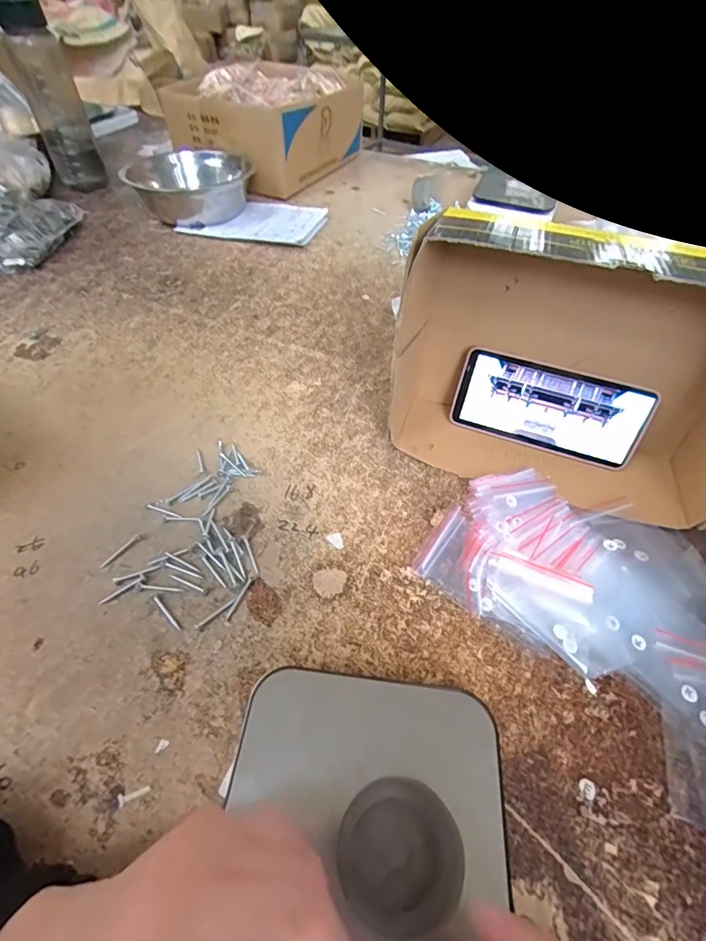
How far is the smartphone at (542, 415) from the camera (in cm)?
40.1
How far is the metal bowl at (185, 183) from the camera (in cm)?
73.3
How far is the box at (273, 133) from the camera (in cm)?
86.2
